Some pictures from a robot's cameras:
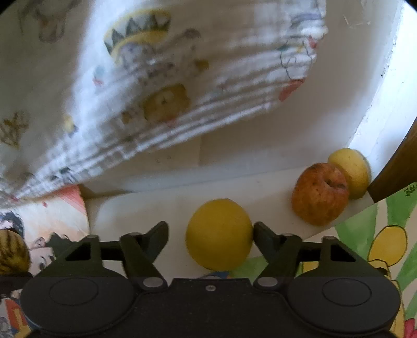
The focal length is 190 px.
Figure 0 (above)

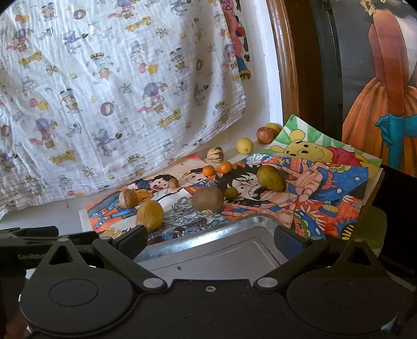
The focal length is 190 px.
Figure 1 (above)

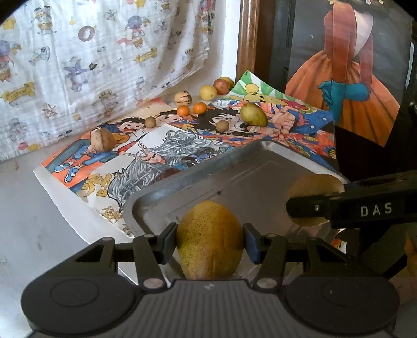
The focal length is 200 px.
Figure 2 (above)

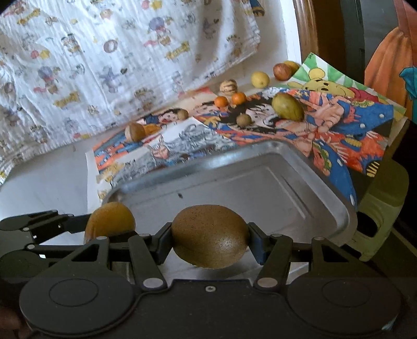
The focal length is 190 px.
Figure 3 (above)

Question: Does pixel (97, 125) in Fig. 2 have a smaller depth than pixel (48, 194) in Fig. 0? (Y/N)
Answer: N.

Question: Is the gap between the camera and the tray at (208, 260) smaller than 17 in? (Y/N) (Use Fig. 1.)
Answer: Y.

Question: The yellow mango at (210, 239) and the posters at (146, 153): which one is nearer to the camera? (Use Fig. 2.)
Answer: The yellow mango.

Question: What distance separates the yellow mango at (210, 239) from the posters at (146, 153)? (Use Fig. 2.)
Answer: 10.1 in.

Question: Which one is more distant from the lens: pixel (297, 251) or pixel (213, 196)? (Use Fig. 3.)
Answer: Pixel (213, 196).

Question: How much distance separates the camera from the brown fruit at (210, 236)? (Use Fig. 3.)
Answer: 4.5 in.

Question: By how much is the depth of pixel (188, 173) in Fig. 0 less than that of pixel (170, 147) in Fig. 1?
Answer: 13.4 in.

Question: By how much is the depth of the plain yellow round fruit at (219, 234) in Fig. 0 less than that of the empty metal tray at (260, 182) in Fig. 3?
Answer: 4.7 in.

